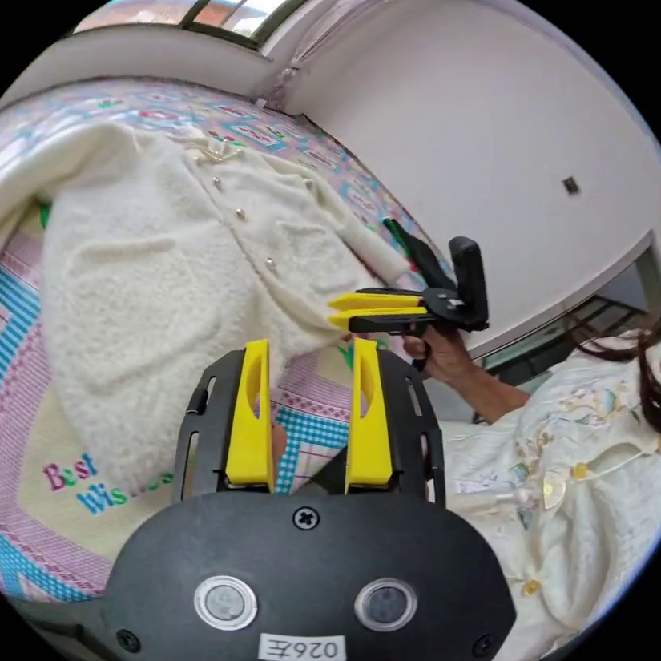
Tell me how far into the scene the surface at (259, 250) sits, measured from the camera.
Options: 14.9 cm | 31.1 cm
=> 31.1 cm
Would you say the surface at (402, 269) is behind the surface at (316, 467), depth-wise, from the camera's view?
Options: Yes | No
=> Yes
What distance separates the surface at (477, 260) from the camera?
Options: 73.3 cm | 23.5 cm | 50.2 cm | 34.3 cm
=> 23.5 cm
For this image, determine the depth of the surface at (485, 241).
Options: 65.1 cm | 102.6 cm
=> 102.6 cm
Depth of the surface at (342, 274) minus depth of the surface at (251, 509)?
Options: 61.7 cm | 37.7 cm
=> 37.7 cm
